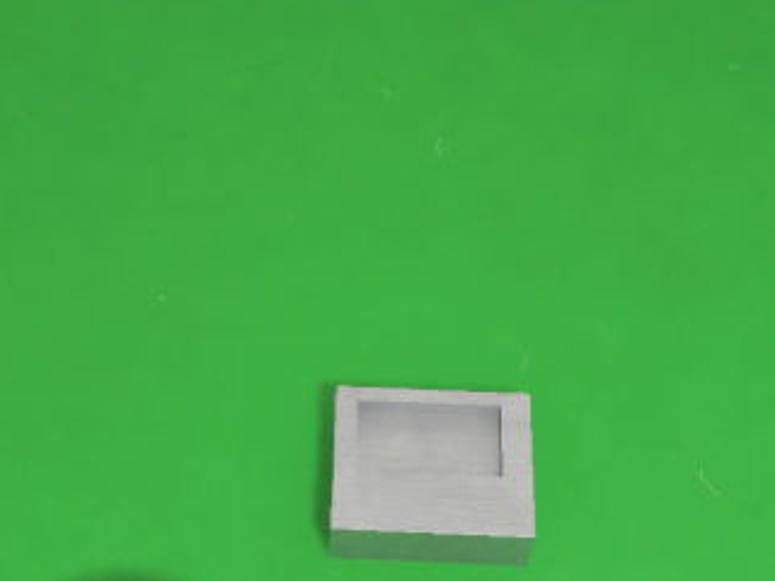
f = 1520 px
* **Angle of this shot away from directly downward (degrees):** 34
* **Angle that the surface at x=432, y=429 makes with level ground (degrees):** 0
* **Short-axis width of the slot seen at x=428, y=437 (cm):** 2.9
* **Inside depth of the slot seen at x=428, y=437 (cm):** 0.7
